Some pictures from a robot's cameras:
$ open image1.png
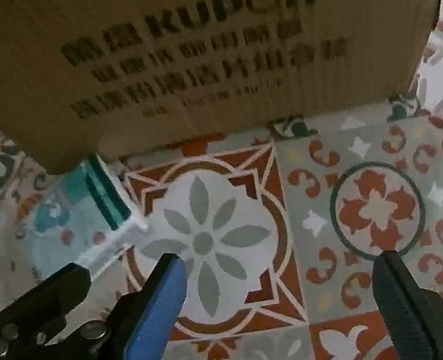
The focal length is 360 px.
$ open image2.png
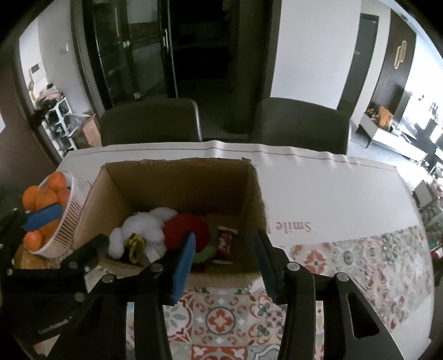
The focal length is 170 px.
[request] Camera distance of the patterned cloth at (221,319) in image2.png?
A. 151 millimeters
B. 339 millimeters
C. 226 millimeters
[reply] C
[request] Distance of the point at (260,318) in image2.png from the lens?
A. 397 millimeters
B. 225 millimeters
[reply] B
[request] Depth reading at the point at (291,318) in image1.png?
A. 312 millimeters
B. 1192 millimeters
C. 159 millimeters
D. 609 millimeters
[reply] C
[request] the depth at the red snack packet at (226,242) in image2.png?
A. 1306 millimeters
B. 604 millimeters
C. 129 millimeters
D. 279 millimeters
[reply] D
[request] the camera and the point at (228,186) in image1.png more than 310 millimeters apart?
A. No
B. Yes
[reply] A
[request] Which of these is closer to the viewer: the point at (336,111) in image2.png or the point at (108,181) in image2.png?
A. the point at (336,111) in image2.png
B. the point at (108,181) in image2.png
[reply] B
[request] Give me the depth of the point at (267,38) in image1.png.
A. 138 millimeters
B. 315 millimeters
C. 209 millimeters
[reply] A
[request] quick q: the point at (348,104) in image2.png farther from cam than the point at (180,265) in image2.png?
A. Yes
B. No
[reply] A
